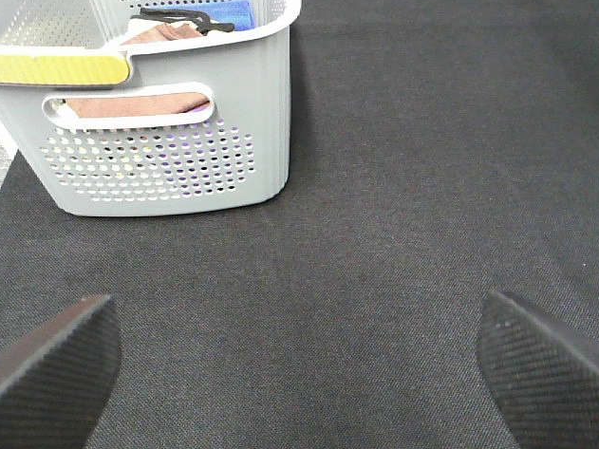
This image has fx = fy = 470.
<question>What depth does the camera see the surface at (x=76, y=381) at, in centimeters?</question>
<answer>9.4</answer>
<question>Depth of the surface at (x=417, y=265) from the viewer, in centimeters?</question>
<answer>40.6</answer>
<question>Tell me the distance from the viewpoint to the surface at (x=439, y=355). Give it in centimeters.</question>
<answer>35.9</answer>
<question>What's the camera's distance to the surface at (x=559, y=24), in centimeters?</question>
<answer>62.7</answer>
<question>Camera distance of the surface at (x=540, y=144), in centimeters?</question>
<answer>49.0</answer>
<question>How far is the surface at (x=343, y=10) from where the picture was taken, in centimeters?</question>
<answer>66.2</answer>
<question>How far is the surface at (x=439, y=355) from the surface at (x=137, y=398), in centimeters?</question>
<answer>22.2</answer>
